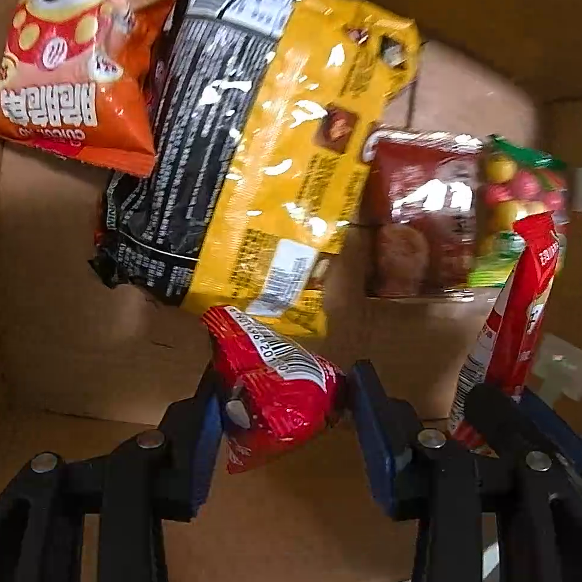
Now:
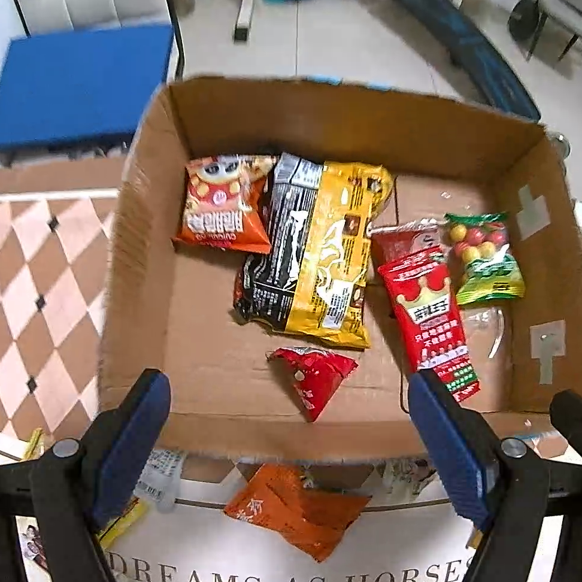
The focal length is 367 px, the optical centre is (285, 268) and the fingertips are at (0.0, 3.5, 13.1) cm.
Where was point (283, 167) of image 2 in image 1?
out of view
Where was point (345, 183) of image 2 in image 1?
[338, 34]
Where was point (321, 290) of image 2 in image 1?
[252, 262]
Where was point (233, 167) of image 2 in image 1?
out of view
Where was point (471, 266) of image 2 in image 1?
[507, 237]
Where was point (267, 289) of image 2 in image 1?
[143, 251]
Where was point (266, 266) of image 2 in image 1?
[145, 201]
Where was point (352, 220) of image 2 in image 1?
[342, 120]
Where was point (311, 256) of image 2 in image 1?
[241, 181]
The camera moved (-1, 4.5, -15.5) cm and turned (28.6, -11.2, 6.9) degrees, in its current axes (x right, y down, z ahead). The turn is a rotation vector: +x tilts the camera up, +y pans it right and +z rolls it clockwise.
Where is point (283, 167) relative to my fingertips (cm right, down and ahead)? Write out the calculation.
Match in image 1: out of view, so can't triangulate
Depth ≈ 30.3 cm
Right of the camera ≈ -0.2 cm
Down from the camera ≈ -8.6 cm
Offset = (right, down, depth) - fingertips = (-0.2, -8.6, 30.3) - (0.0, 3.5, 13.1) = (-0.2, -12.1, 17.2) cm
Between the fingers? no
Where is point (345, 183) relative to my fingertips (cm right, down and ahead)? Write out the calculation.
Match in image 1: (338, 34)
Lens distortion: too large to triangulate
Depth ≈ 29.8 cm
Right of the camera ≈ 5.0 cm
Down from the camera ≈ -7.1 cm
Offset = (right, down, depth) - fingertips = (5.0, -7.1, 29.8) - (0.0, 3.5, 13.1) = (5.0, -10.6, 16.7) cm
Between the fingers? no
